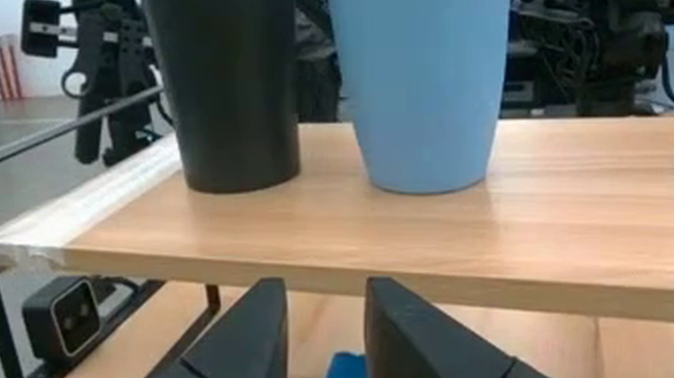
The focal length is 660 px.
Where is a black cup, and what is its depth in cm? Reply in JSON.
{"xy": [217, 45], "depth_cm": 28.3}
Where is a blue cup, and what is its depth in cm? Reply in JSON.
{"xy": [426, 63], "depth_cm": 25.4}
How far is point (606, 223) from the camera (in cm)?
23.4
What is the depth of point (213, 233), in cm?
26.9
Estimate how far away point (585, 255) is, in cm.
21.3
